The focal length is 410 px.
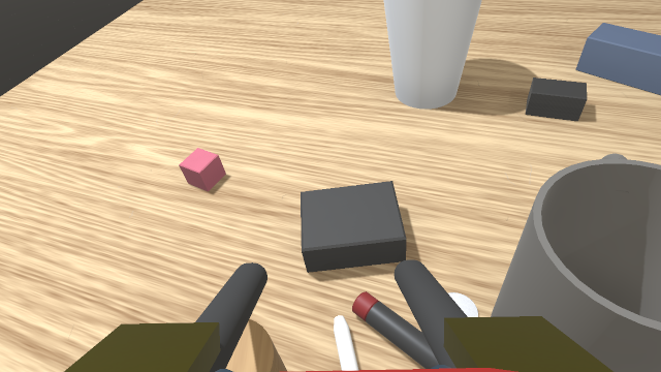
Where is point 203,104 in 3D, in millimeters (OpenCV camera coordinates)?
(-134, -86, 433)

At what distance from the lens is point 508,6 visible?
51.1cm

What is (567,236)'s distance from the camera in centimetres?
21.7

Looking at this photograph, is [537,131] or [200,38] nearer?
[537,131]

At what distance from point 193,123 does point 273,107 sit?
81mm

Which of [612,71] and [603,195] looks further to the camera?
[612,71]

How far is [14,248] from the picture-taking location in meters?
0.32

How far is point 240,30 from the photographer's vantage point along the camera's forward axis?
1.793 feet

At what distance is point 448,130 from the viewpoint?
36.2 cm

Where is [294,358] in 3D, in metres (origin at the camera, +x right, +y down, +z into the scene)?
(-0.021, 0.100, 0.239)

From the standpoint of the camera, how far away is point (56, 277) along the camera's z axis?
0.30 m

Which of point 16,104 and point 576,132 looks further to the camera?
point 16,104

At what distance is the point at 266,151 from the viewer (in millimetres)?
370

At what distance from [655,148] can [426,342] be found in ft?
0.83

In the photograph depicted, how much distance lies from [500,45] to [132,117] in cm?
40.3

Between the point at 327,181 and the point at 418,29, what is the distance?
0.461ft

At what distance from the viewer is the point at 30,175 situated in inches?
15.06
